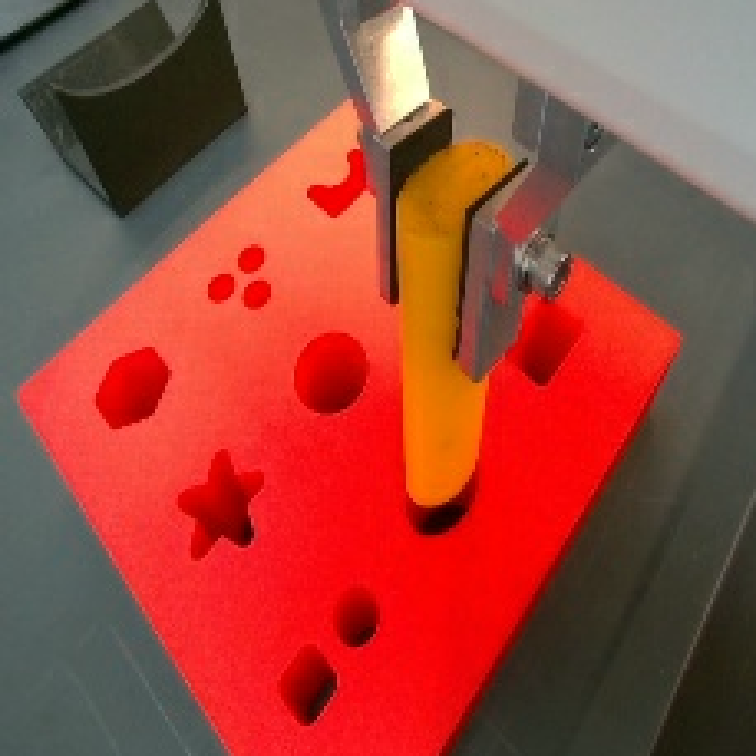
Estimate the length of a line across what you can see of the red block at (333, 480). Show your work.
Real span ≈ 23.0 cm
Edge pixels: (97, 324), (529, 610)
Span in the image = √((529 − 97)² + (610 − 324)²) = 518 px
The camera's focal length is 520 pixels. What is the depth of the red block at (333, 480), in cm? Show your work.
Distance = focal length × real span ÷ span in the image = 520 × 23.0 ÷ 518 = 23.1 cm
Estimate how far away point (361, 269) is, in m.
0.267
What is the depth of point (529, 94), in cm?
9.6
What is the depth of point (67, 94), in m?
0.311
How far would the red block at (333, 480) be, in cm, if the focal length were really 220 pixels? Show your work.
Distance = focal length × real span ÷ span in the image = 220 × 23.0 ÷ 518 = 9.8 cm
